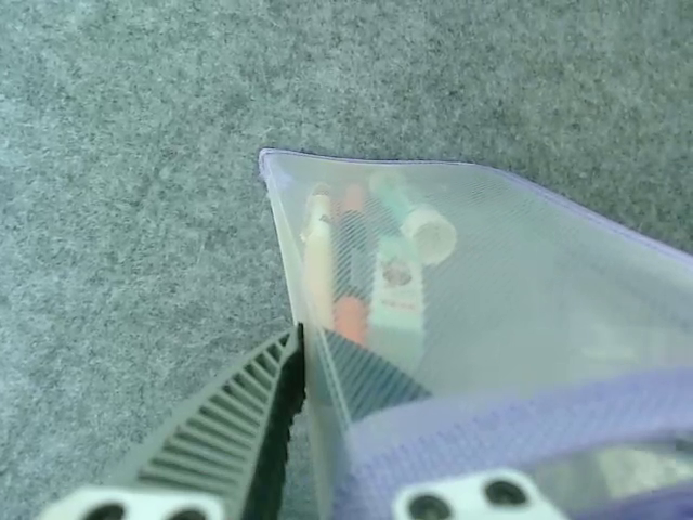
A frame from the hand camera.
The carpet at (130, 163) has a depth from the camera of 24.1 cm.
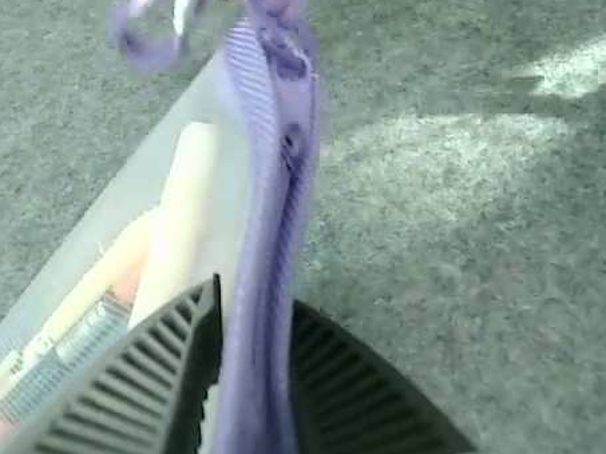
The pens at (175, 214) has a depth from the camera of 15.1 cm.
